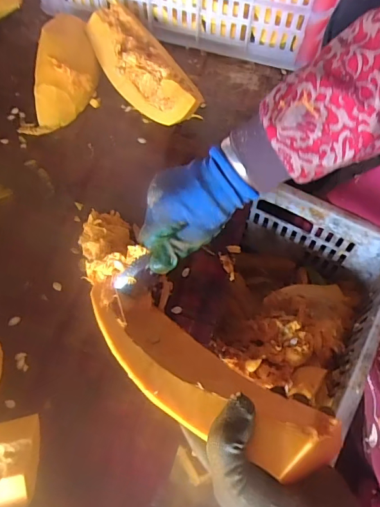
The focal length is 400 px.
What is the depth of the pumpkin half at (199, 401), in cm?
33.8
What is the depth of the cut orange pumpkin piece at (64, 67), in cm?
57.8
